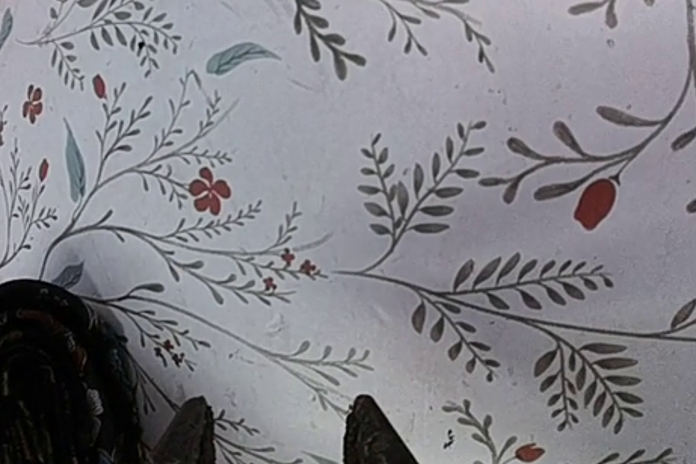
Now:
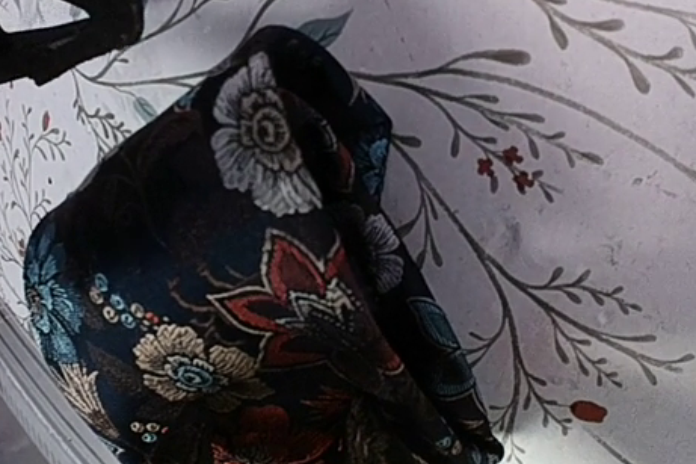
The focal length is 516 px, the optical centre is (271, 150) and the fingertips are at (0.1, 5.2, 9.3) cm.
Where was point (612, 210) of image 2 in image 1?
[223, 374]
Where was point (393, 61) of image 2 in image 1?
[106, 291]
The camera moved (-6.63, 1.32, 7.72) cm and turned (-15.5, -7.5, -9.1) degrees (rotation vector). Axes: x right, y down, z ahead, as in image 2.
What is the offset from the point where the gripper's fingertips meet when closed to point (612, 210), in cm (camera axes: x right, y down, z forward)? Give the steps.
In image 1: (223, 374)
Lens distortion: too large to triangulate
Depth by eye ≈ 8.2 cm
Right of the camera ≈ 6.4 cm
Down from the camera ≈ 1.1 cm
Offset = (right, down, depth) - fingertips = (6.4, 1.1, 8.2) - (0.1, 5.2, 9.3) = (6.3, -4.1, -1.1) cm
If I closed now, would that point be between the fingertips? no
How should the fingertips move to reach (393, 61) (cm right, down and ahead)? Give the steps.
In image 1: (106, 291)
Lens distortion: too large to triangulate
Depth by eye ≈ 11.1 cm
Right of the camera = (x - centre x) · depth / focal length = (393 - 271) · 11.1 / 516 = 2.6 cm
Down from the camera = (y - centre y) · depth / focal length = (61 - 150) · 11.1 / 516 = -1.9 cm
Offset = (right, down, depth) - fingertips = (2.6, -1.9, 11.1) - (0.1, 5.2, 9.3) = (2.5, -7.1, 1.8) cm
If I closed now, would that point be between the fingertips? no
